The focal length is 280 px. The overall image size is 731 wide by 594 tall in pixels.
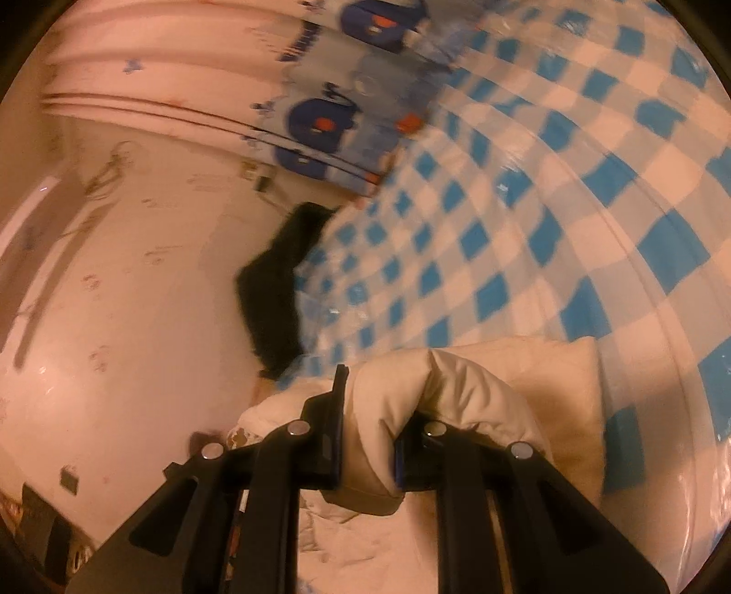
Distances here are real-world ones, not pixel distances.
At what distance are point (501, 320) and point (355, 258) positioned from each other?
479 millimetres

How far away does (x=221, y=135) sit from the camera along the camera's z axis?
0.745 m

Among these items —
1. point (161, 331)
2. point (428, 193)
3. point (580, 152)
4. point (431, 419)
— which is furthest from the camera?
point (161, 331)

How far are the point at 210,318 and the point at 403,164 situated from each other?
0.897 m

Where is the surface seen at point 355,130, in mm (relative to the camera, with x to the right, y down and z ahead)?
(-34, -564, 780)

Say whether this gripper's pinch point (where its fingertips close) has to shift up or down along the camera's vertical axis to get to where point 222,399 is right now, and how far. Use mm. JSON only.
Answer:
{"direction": "down", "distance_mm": 298}

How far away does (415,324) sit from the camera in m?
0.475

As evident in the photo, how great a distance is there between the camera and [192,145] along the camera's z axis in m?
0.937

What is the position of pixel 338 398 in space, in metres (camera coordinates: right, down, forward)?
(-0.009, 0.031, 0.093)

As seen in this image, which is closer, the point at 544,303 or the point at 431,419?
the point at 431,419

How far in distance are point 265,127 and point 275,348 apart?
743 millimetres

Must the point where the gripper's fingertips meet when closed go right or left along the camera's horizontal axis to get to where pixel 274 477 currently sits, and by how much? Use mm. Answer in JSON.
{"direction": "left", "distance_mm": 24}

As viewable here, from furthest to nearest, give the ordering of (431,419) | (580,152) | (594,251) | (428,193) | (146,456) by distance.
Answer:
1. (146,456)
2. (428,193)
3. (580,152)
4. (594,251)
5. (431,419)

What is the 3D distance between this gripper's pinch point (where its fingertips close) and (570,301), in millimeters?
201

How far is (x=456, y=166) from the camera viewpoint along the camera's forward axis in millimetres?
452

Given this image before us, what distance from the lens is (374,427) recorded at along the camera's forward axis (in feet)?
0.259

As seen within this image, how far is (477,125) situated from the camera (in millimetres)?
366

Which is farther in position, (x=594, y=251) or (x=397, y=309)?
(x=397, y=309)

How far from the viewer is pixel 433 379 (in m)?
0.090

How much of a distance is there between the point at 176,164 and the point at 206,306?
74.9 cm

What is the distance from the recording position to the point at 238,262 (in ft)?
3.810

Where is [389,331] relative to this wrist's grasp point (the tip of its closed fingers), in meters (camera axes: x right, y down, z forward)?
(0.046, 0.012, 0.422)

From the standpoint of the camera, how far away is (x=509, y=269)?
0.311 metres

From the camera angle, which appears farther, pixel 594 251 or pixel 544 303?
pixel 544 303

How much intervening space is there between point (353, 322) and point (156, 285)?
901mm

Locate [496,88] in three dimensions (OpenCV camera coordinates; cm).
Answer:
(22.6, -37.5, 33.8)

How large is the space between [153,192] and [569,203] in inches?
65.60
